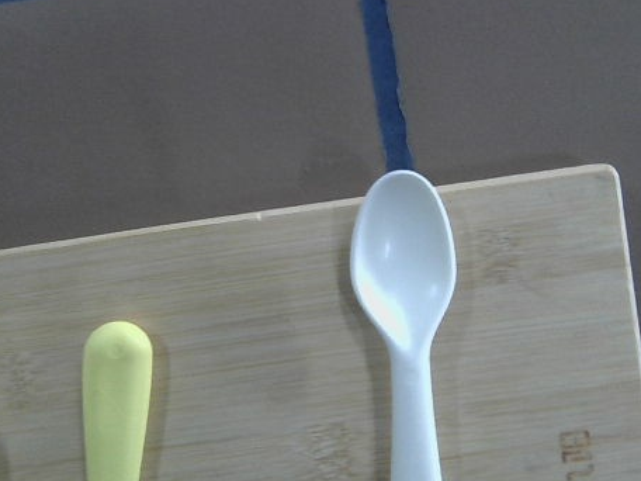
How much distance separates the camera from point column 432, row 435 (cm)?
approx. 21.0cm
Give me the depth of point column 368, row 255. Use cm.
approx. 21.0cm
How far from the camera would you say point column 522, row 426 is (cm)?
approx. 22.1cm
how far away is point column 547, row 128 from the camera in this shot
Use cm.
approx. 23.4cm
Depth reading at point column 402, row 191 (cm)?
approx. 20.6cm
